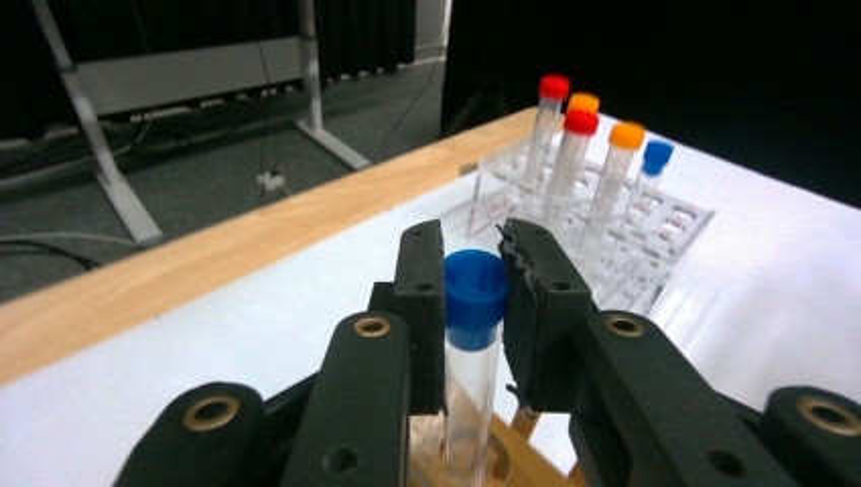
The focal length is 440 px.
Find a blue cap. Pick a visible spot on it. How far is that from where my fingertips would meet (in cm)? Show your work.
Where the fingertips would meet: pixel (468, 273), depth ≈ 11.4 cm
Blue cap: pixel (476, 283), depth ≈ 9.3 cm
Forward = object depth - fingertip depth = 9.3 - 11.4 = -2.1 cm
Right of the fingertips ≈ 0.0 cm
Down from the fingertips ≈ 0.1 cm
Total distance = √(forward² + right² + down²) = √((-2.1)² + 0.0² + 0.1²) = 2.1 cm
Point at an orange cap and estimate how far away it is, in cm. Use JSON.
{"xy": [628, 132], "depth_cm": 28.5}
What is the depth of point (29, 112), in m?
1.57
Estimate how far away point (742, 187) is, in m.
0.49
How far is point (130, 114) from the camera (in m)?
1.78
